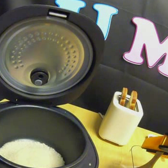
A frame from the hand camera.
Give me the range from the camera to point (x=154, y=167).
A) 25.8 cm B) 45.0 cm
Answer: B
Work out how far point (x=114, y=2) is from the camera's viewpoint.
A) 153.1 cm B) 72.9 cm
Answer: B
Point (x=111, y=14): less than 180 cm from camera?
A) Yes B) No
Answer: A
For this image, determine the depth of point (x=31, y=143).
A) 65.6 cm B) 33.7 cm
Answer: B
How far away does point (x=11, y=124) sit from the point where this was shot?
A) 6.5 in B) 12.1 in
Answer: B
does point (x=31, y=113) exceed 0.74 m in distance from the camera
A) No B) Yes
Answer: A
